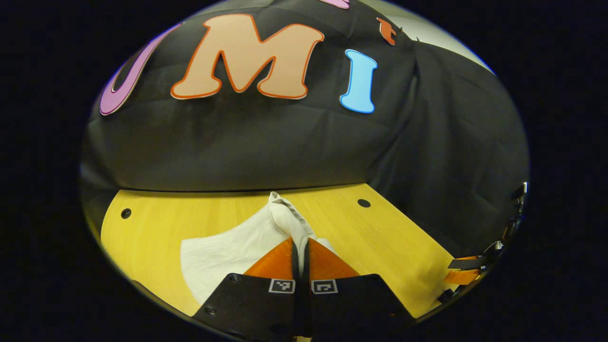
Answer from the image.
- more distant of point [375, 236] / point [408, 193]: point [408, 193]
- point [277, 156] compared to point [387, 172], nearer: point [277, 156]
- distance from camera to point [318, 166] (meters): 0.503
- farther from viewpoint point [274, 85] vs point [369, 108]: point [369, 108]
- point [274, 85] to point [375, 236] dist (meters): 0.529
- Euclidean distance point [369, 108] to point [387, 172] (meters): 0.387
